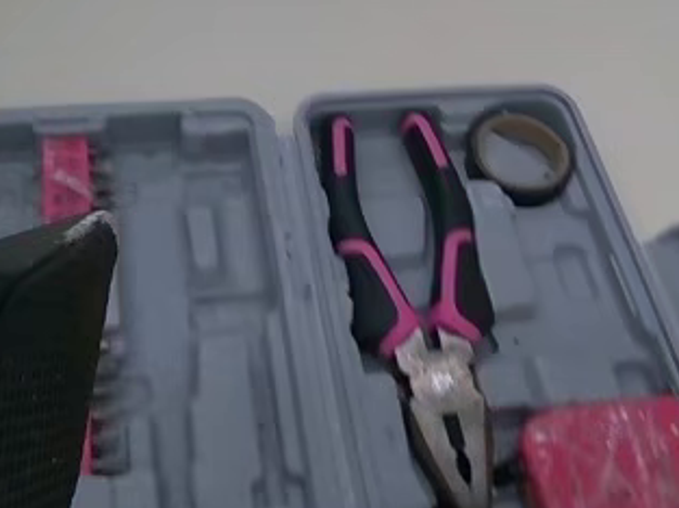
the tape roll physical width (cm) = 4.3
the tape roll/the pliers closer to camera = pliers
